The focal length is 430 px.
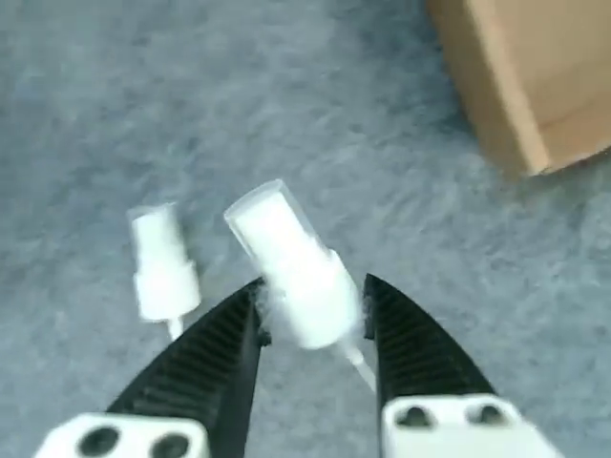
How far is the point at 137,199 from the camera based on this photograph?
16.9 cm

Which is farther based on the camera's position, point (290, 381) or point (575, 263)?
point (290, 381)

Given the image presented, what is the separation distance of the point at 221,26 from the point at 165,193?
6.4 centimetres

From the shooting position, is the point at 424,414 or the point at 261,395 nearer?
the point at 424,414

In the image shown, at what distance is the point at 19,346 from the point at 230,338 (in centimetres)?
14.5

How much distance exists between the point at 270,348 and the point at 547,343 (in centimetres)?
11.4

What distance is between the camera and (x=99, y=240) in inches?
6.90

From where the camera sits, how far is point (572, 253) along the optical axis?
0.538 ft

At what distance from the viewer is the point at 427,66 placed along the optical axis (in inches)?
5.82

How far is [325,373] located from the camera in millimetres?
187

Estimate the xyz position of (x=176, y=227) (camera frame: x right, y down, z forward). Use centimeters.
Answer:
(-4.9, 0.0, 16.4)

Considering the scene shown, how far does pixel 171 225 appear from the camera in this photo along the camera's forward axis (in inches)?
6.34

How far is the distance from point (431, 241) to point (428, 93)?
5.5cm

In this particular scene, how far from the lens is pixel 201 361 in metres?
0.094

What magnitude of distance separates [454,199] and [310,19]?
82 mm

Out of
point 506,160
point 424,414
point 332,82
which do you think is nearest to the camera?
point 424,414

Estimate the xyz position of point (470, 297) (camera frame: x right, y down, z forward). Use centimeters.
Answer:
(6.6, 2.7, 17.2)

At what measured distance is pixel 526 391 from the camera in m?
0.183

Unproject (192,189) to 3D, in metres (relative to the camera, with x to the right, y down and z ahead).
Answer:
(-0.043, -0.015, 0.166)

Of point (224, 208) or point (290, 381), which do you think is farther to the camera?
point (290, 381)

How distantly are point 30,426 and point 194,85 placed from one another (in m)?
0.181

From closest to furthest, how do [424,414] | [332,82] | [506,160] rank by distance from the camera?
[424,414] < [506,160] < [332,82]

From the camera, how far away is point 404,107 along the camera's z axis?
0.152 metres
